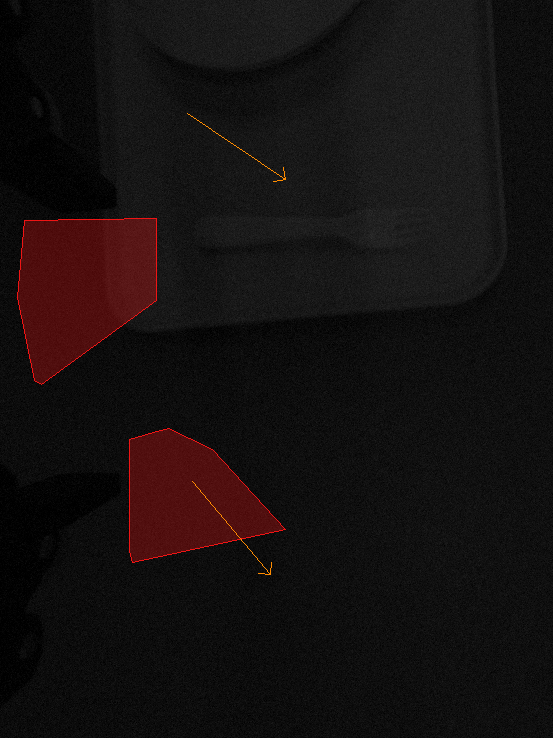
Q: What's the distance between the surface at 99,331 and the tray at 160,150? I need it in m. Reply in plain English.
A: About 0.138m apart.
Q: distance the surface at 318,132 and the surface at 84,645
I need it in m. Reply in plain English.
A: Roughly 0.402m in a straight line.
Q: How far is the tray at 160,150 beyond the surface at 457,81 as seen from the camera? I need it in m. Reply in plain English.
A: My estimate is 0.050m.
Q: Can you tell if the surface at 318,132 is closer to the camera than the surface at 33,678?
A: Yes
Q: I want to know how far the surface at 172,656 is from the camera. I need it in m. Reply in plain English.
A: Depth: 0.313m.
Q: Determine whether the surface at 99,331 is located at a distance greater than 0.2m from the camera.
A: Yes
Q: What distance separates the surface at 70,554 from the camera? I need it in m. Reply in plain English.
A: Looks like 0.335m.
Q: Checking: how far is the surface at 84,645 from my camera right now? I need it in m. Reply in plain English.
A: 0.331m, roughly.
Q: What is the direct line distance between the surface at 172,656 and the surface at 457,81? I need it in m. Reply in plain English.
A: About 0.423m, straight-line.
